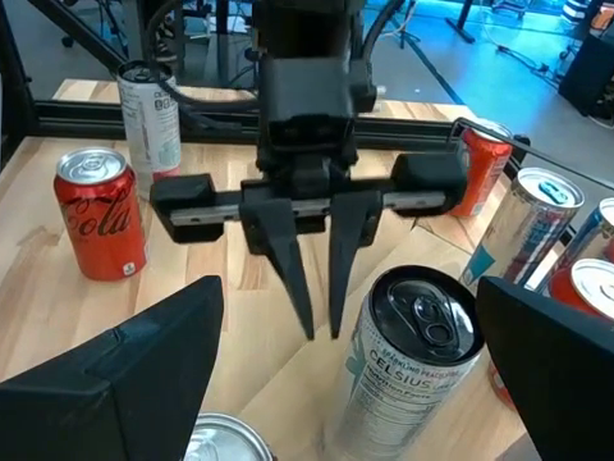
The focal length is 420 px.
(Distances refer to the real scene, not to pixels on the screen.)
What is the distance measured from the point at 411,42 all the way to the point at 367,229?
3954mm

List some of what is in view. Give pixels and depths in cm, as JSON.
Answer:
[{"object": "canned beverage", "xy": [412, 352], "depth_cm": 17.1}]

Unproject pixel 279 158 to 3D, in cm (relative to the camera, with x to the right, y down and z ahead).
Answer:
(-1.6, -4.2, 24.1)

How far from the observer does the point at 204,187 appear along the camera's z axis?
23.3 centimetres

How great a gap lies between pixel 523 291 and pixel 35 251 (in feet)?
1.566

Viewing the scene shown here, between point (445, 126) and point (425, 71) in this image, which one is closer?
point (445, 126)

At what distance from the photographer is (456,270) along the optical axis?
0.429m

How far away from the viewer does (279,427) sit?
29.2 centimetres

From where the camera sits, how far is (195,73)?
251.0 centimetres

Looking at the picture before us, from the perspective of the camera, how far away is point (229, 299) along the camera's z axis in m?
0.424

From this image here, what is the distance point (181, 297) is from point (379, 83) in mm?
3131

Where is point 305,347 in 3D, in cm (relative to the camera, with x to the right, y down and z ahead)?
(-0.1, 9.5, 34.1)

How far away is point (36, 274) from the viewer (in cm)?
41.5

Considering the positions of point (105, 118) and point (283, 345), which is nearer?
point (283, 345)

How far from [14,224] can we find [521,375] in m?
0.524

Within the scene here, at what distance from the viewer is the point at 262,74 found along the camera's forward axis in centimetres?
20.9

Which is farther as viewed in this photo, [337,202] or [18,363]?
[18,363]

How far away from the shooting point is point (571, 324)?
0.243ft
